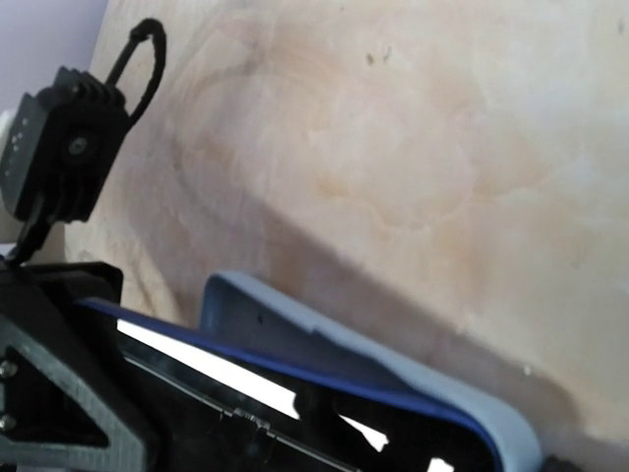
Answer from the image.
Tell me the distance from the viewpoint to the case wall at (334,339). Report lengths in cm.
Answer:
14.8 cm
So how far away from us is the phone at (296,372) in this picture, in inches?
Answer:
4.5 in
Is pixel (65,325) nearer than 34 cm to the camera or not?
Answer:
yes
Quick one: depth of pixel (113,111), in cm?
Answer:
16.4 cm
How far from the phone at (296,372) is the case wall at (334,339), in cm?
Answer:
3.4 cm
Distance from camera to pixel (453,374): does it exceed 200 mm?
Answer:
no
